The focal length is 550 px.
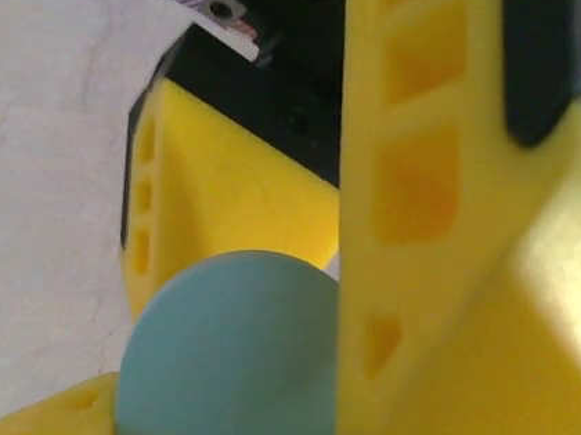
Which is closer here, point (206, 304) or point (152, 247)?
point (206, 304)

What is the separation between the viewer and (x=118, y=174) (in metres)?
0.444

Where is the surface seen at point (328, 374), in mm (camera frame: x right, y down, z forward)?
(5, 21, 72)

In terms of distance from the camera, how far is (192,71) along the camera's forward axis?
114mm

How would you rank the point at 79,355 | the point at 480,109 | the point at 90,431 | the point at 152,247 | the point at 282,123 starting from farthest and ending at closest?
the point at 79,355, the point at 282,123, the point at 152,247, the point at 90,431, the point at 480,109

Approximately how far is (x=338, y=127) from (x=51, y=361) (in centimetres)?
28.8

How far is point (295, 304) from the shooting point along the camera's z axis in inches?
2.94

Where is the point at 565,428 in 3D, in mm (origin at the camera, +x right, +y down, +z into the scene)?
(23, 18, 48)

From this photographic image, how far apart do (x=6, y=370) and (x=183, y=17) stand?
427mm

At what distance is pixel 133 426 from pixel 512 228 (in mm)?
55

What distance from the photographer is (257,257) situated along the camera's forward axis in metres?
0.078

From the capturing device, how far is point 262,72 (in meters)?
0.125

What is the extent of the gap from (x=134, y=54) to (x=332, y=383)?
1.714ft

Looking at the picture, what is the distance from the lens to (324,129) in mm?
133

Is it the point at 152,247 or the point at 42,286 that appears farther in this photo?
the point at 42,286

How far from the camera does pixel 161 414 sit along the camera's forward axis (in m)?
0.070

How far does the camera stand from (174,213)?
0.346 ft

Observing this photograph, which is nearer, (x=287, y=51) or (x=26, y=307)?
(x=287, y=51)

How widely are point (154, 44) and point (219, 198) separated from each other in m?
0.493

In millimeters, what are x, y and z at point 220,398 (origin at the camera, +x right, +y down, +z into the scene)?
(-9, 23, 70)

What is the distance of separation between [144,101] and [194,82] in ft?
0.045

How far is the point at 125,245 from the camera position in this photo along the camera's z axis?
12.0cm

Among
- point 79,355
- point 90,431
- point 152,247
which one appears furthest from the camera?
point 79,355
